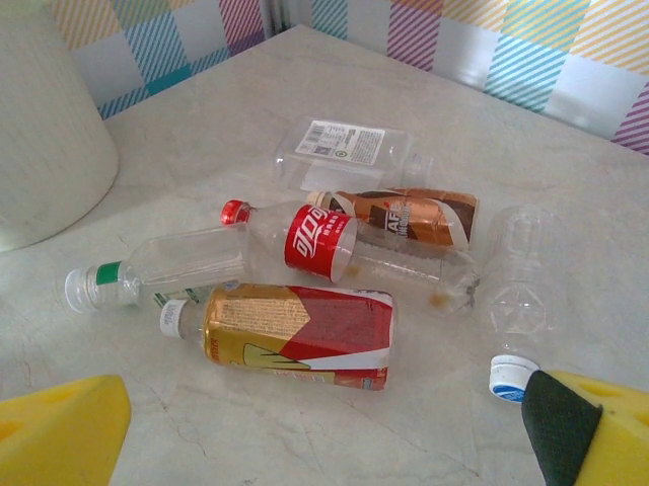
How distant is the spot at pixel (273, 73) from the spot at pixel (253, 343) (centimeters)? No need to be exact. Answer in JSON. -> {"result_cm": 49}
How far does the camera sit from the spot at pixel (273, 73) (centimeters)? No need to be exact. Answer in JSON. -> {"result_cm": 63}
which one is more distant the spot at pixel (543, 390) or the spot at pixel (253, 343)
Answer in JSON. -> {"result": "spot at pixel (253, 343)"}
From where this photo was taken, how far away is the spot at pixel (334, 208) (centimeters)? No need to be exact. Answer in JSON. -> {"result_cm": 39}
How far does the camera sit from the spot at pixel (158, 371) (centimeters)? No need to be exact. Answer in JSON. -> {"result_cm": 33}
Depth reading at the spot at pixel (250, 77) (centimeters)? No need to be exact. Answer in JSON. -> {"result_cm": 63}
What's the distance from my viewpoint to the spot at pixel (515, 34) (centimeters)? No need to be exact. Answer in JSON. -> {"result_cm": 49}
